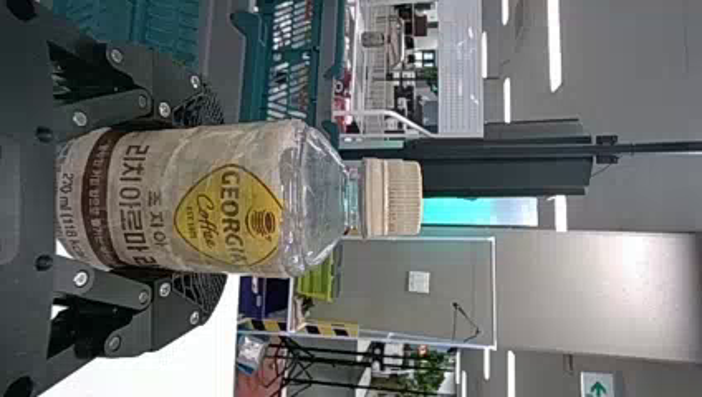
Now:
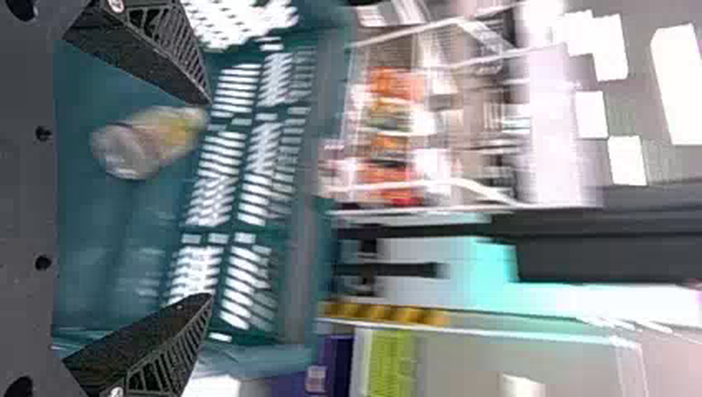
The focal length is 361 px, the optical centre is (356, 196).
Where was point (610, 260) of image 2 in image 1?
[490, 178]
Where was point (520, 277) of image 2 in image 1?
[426, 192]
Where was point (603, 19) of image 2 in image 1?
out of view
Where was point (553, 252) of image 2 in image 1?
[453, 172]
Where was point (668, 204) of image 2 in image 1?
[531, 137]
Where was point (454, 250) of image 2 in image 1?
[370, 173]
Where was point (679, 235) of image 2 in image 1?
[535, 160]
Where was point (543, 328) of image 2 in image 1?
[437, 233]
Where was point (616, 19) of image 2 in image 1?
out of view
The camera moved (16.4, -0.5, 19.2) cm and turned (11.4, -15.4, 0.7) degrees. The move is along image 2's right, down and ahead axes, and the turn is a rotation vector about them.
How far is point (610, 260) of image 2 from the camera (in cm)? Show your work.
Match in image 1: (490, 178)
Lens distortion: small
Corrected for the turn = (490, 178) rotated by (-11.4, 15.4, -0.7) degrees = (619, 251)
Disparity in x = 619 - 610 = 9 px, too small to triangulate
Estimated depth: about 115.9 cm
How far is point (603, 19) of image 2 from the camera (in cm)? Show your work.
Match in image 1: out of view, so can't triangulate
Estimated depth: about 366.1 cm
